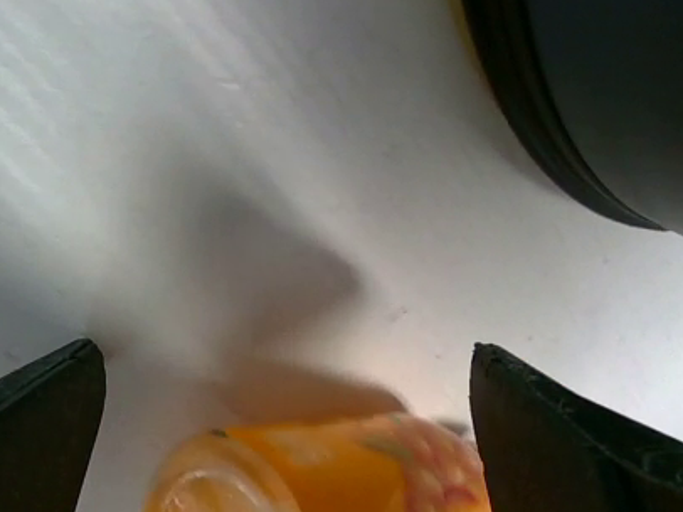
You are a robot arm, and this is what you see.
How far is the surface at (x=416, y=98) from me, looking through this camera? 6.0 in
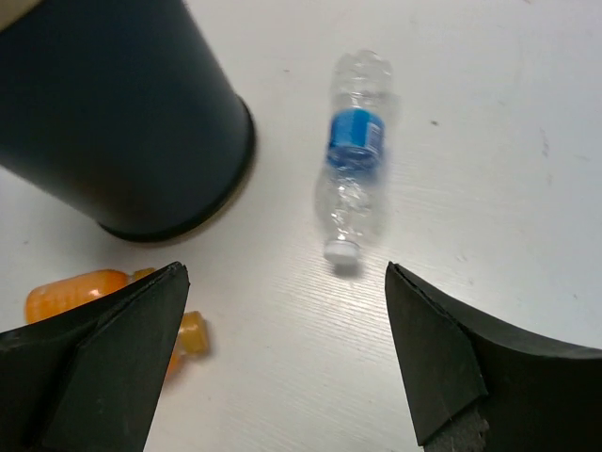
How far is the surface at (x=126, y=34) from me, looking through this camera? 9.7 in
